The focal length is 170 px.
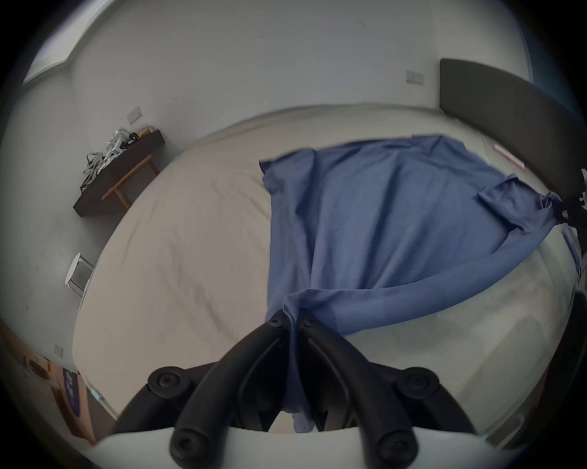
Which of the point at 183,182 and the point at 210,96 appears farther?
the point at 210,96

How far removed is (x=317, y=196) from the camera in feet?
0.89

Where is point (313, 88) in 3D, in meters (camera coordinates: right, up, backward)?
(0.130, 0.978, -0.883)

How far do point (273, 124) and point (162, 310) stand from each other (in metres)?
0.91

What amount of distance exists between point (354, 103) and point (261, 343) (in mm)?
1366

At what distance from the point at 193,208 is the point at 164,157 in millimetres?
1327

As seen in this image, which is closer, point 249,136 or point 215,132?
point 249,136

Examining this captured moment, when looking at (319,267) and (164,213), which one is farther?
(164,213)

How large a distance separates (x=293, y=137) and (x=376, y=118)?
44.5 centimetres

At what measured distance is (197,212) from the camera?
0.35m

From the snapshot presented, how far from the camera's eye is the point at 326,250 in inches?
7.74

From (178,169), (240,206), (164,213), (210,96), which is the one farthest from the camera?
(210,96)

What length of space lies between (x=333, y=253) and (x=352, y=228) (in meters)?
0.05

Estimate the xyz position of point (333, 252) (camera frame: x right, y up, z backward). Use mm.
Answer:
(45, -19, -196)

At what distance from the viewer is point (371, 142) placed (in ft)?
1.24

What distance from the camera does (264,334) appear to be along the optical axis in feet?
0.25

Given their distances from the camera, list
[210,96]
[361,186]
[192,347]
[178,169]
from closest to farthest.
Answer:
[192,347] → [361,186] → [178,169] → [210,96]

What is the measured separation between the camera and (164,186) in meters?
0.56

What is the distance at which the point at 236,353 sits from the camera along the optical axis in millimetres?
61

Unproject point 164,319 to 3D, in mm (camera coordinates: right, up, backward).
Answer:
(-193, -126, -193)

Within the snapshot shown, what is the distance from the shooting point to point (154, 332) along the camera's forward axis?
178 mm

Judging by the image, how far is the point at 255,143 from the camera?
0.59 m

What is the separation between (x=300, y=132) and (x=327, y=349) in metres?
0.69
